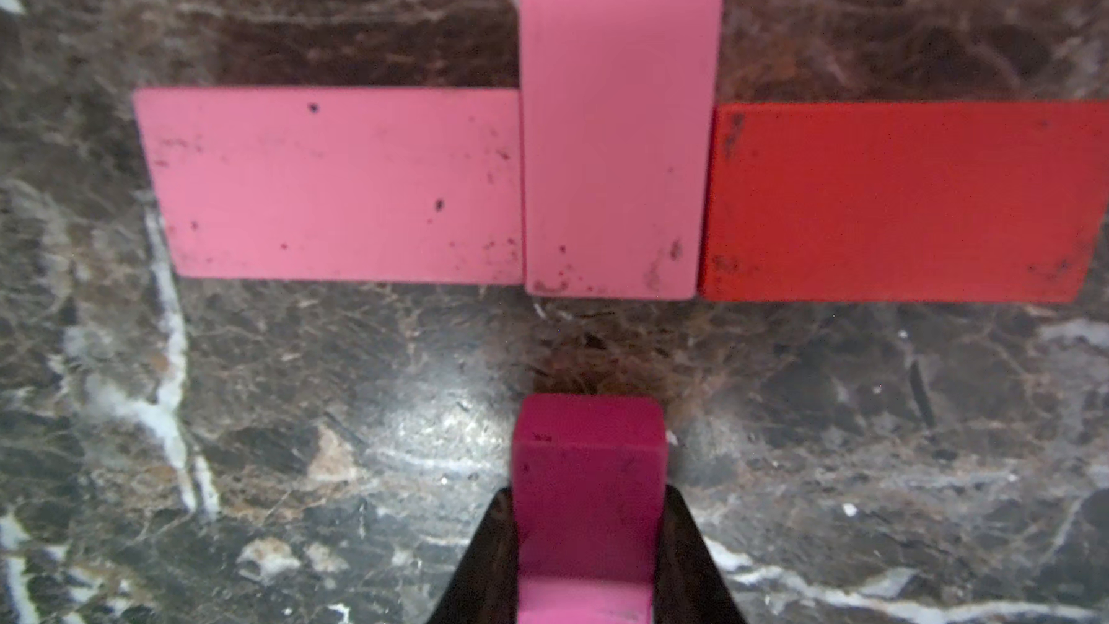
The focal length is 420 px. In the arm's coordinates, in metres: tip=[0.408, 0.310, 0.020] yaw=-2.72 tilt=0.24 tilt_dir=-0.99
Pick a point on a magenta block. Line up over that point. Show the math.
Magenta block: at (587, 452)
Where the gripper would land: (583, 506)
Gap right in the picture ≈ 0.000 m
Gap up in the picture ≈ 0.023 m
Picture right, in the arm's axes = (cos(yaw), sin(yaw)) = (cos(-2.72), sin(-2.72)) = (-0.912, -0.409)
Picture up, in the arm's axes = (-sin(yaw), cos(yaw)) = (0.409, -0.912)
Move = gap right * picture right + gap up * picture up = 0.000 * (-0.912, -0.409) + 0.023 * (0.409, -0.912) = (0.009, -0.021) m
New position = tip + move = (0.408, 0.310) + (0.009, -0.021) = (0.417, 0.289) m
Distance to move = sqrt(0.009^2 + (-0.021)^2) = 0.023 m
Lined up already (within 0.02 m)? 0.023 >= 0.02, so no
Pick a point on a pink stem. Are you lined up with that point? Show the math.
Pink stem: at (619, 98)
Where the gripper would land: (583, 506)
Gap right in the picture ≈ 0.005 m
Gap up in the picture ≈ 0.080 m
Picture right, in the arm's axes = (cos(yaw), sin(yaw)) = (cos(-2.72), sin(-2.72)) = (-0.912, -0.409)
Picture up, in the arm's axes = (-sin(yaw), cos(yaw)) = (0.409, -0.912)
Move = gap right * picture right + gap up * picture up = 0.005 * (-0.912, -0.409) + 0.080 * (0.409, -0.912) = (0.028, -0.075) m
New position = tip + move = (0.408, 0.310) + (0.028, -0.075) = (0.436, 0.235) m
Distance to move = sqrt(0.028^2 + (-0.075)^2) = 0.080 m
Lined up (within 0.02 m)? 0.080 >= 0.02, so no
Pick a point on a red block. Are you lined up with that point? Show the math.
Red block: at (912, 201)
Where the gripper would land: (583, 506)
Gap right in the picture ≈ 0.050 m
Gap up in the picture ≈ 0.066 m
Picture right, in the arm's axes = (cos(yaw), sin(yaw)) = (cos(-2.72), sin(-2.72)) = (-0.912, -0.409)
Picture up, in the arm's axes = (-sin(yaw), cos(yaw)) = (0.409, -0.912)
Move = gap right * picture right + gap up * picture up = 0.050 * (-0.912, -0.409) + 0.066 * (0.409, -0.912) = (-0.019, -0.081) m
New position = tip + move = (0.408, 0.310) + (-0.019, -0.081) = (0.389, 0.229) m
Distance to move = sqrt((-0.019)^2 + (-0.081)^2) = 0.083 m
Lined up (within 0.02 m)? 0.083 >= 0.02, so no
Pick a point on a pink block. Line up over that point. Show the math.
Pink block: at (333, 182)
Where the gripper would land: (583, 506)
Gap right in the picture ≈ -0.041 m
Gap up in the picture ≈ 0.068 m
Picture right, in the arm's axes = (cos(yaw), sin(yaw)) = (cos(-2.72), sin(-2.72)) = (-0.912, -0.409)
Picture up, in the arm's axes = (-sin(yaw), cos(yaw)) = (0.409, -0.912)
Move = gap right * picture right + gap up * picture up = -0.041 * (-0.912, -0.409) + 0.068 * (0.409, -0.912) = (0.065, -0.045) m
New position = tip + move = (0.408, 0.310) + (0.065, -0.045) = (0.473, 0.265) m
Distance to move = sqrt(0.065^2 + (-0.045)^2) = 0.079 m
Lined up already (within 0.02 m)? 0.079 >= 0.02, so no
